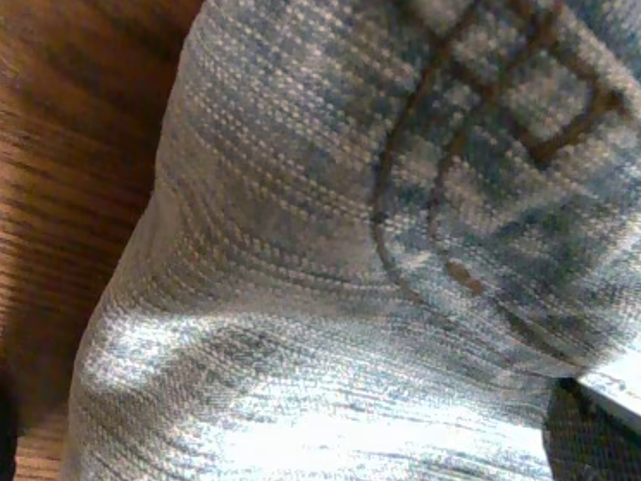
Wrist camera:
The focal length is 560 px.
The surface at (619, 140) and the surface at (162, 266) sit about 49 millimetres from each other.
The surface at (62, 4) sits 78 millimetres from the camera.
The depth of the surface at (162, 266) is 63 millimetres.
